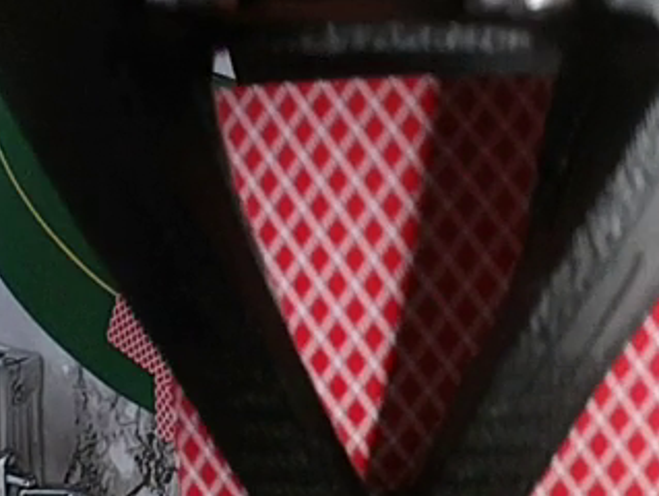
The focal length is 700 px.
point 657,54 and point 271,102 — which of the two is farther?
point 271,102

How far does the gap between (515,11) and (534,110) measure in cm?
2.0

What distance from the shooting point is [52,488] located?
0.264m

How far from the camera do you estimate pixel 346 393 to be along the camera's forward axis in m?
0.068

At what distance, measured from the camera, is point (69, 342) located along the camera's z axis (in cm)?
28.1

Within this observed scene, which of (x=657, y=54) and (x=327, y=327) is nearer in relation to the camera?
(x=657, y=54)

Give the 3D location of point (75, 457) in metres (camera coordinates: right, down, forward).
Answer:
(-0.113, 0.090, 0.285)

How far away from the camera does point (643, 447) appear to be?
0.199 ft

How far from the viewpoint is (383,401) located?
6.7 centimetres

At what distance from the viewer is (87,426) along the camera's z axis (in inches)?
11.10

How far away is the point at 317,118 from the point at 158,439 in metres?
0.232

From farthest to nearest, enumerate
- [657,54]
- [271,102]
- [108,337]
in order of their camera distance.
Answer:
[108,337] → [271,102] → [657,54]

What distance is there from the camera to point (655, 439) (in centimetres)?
6.0

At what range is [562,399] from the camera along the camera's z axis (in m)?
0.054

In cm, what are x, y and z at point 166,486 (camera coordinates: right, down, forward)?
(-6.9, 9.6, 26.9)

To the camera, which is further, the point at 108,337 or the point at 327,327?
the point at 108,337

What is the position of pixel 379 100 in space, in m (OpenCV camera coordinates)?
(0.005, -0.014, 0.065)

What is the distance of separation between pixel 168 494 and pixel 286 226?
0.234m

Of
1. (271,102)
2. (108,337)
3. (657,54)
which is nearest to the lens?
(657,54)

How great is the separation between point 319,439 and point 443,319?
0.017m

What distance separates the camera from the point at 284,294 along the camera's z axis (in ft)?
0.227
